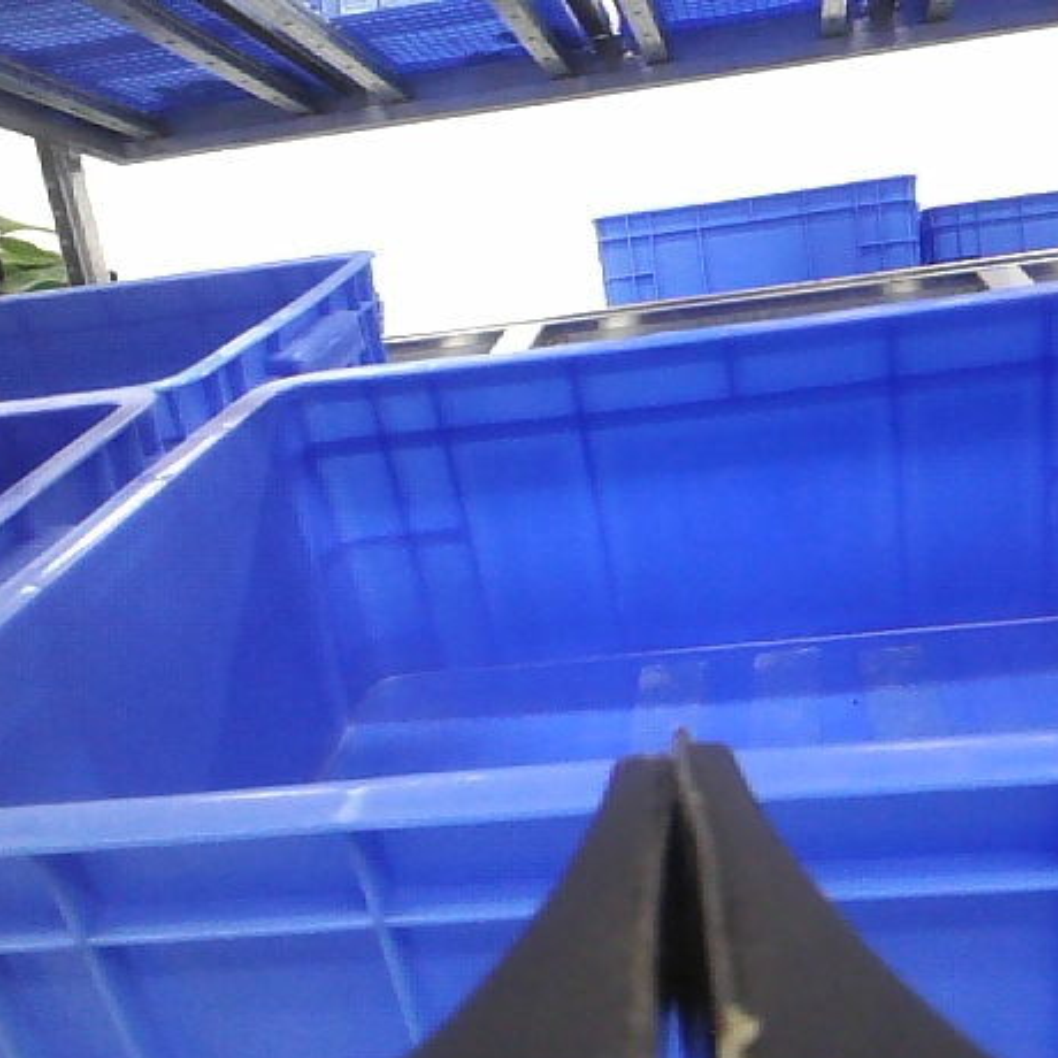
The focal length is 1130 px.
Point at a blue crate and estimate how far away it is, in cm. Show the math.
Location: (852, 228)
Edge pixels: (603, 263), (918, 220)
Apparent size = sqrt((918 - 603)^2 + (263 - 220)^2) = 318 px
Actual size: about 42.6 cm
Distance from the camera = focal length * actual size / apparent size = 1130 * 42.6 / 318 = 151.4 cm
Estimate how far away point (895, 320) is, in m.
0.484
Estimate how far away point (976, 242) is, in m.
1.836
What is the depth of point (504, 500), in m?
0.531
